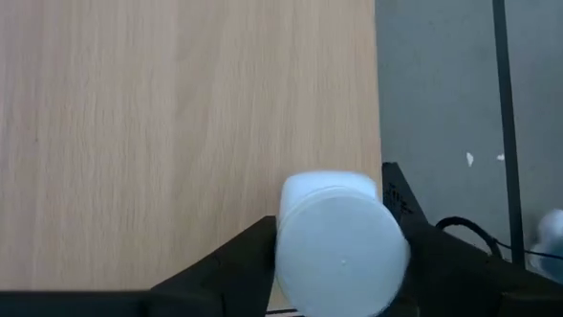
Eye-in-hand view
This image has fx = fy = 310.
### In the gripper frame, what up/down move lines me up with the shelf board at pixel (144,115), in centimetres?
2.7 up

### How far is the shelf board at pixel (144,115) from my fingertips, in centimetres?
12.3

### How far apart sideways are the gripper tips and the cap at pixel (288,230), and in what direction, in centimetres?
1.6 to the left

